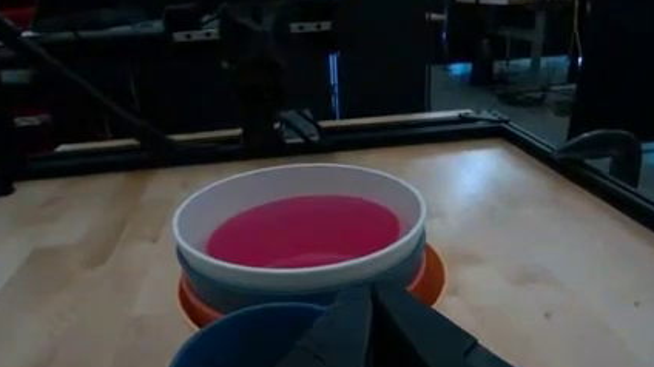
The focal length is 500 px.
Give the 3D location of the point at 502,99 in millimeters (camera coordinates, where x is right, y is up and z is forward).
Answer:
(1665, 795, 4880)

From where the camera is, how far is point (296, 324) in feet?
0.684

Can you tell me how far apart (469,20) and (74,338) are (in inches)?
203.52

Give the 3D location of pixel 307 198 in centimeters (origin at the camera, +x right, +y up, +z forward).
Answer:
(-1.4, -1.1, 35.2)

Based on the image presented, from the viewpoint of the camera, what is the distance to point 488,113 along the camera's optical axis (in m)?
0.834

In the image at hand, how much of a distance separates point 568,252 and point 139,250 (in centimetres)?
40.3

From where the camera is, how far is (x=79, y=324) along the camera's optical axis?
38.0 centimetres

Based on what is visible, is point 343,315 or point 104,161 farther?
point 104,161

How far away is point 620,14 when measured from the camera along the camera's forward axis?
3.248 m

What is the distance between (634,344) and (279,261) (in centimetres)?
24.1

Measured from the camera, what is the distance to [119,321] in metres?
0.379

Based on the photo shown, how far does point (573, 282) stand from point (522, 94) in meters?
4.894

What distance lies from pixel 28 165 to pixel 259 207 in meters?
0.530

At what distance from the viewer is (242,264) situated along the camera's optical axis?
0.326m

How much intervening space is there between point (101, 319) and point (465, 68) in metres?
5.272

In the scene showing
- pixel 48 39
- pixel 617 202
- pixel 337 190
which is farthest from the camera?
pixel 48 39

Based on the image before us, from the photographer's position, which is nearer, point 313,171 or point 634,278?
point 313,171

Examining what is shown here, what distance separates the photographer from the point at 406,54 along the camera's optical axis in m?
2.931

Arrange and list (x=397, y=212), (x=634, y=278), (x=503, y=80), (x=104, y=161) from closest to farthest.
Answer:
(x=397, y=212) → (x=634, y=278) → (x=104, y=161) → (x=503, y=80)

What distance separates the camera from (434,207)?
55.1 cm

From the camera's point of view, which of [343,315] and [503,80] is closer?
[343,315]

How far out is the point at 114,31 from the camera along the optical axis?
42.95 inches

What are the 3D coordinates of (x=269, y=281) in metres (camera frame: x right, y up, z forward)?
(-0.028, -0.047, 0.235)
